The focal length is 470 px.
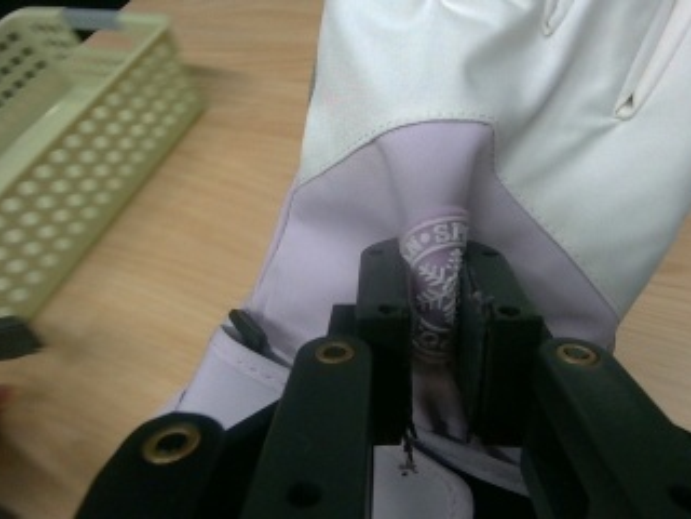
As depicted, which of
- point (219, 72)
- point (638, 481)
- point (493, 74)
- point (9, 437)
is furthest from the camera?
point (219, 72)

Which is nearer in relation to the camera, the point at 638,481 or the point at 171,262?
the point at 638,481

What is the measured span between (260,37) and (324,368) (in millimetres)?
507

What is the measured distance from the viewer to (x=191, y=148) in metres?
0.424

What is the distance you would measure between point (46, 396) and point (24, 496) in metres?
0.059

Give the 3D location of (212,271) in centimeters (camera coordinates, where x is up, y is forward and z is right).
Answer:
(-0.8, 34.0, -9.3)

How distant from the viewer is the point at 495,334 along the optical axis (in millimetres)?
70

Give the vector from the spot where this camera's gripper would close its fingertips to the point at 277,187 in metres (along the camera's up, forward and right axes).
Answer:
(0.062, 0.258, -0.069)

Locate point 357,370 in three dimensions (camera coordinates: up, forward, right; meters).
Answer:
(-0.015, 0.063, 0.002)

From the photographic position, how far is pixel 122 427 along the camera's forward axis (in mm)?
293

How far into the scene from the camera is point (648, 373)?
0.744 feet

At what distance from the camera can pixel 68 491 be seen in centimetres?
27.9

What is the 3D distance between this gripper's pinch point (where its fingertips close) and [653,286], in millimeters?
207

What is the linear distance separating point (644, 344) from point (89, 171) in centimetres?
38.8

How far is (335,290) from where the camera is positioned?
124mm

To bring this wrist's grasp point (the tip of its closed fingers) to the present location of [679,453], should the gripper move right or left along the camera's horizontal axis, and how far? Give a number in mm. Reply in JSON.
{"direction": "right", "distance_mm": 17}

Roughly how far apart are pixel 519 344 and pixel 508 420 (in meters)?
0.014

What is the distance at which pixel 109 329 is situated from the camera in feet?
1.102

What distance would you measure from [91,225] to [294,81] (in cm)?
21.3

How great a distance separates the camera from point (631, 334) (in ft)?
0.782

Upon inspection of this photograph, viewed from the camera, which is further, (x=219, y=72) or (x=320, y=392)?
(x=219, y=72)

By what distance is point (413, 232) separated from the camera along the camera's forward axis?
0.085 m

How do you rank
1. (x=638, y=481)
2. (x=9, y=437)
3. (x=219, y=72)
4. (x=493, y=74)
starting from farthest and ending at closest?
(x=219, y=72) → (x=9, y=437) → (x=493, y=74) → (x=638, y=481)

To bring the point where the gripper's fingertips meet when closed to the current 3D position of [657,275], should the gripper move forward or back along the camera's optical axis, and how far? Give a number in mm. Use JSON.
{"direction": "forward", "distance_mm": 140}

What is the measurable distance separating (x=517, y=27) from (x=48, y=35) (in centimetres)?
54.2

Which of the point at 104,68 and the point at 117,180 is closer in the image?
the point at 117,180

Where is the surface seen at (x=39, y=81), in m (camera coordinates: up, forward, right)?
(0.183, 0.504, -0.312)
